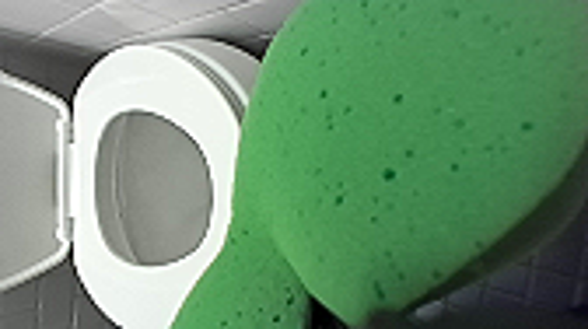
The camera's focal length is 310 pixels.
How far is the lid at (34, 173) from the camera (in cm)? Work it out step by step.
Physical size ≈ 31.0 cm
Opposite edges: (34, 85), (34, 274)
Apparent size = 274 − 85 = 189 px
Distance from the camera = focal length × physical size ÷ apparent size = 310 × 31.0 ÷ 189 = 50.8 cm
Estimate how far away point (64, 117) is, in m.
0.523
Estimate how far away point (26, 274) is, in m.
0.489
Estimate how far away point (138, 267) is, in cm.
39.9
